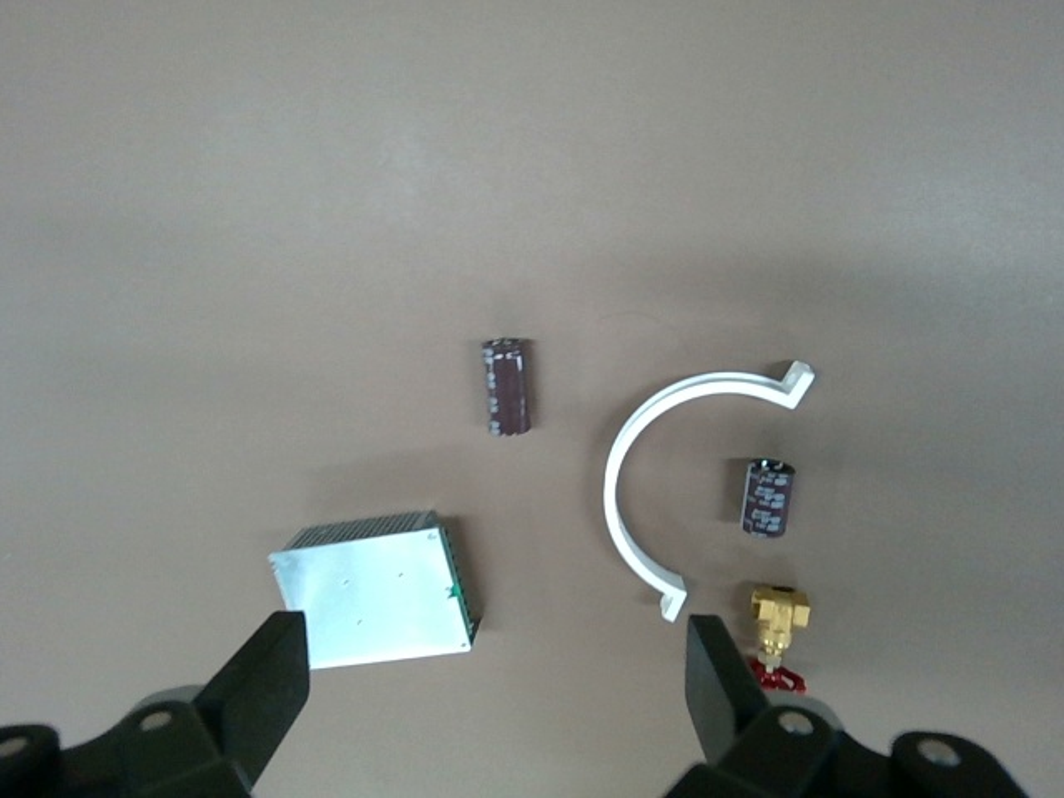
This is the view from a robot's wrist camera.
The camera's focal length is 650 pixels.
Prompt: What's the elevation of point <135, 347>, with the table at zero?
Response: Around 0.0 centimeters.

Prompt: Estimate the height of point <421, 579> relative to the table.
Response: Around 3.7 centimeters.

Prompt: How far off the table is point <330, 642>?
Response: Around 3.8 centimeters.

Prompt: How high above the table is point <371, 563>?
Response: Around 3.7 centimeters.

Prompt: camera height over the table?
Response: Around 43.3 centimeters.

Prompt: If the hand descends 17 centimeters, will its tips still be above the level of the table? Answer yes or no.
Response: Yes.

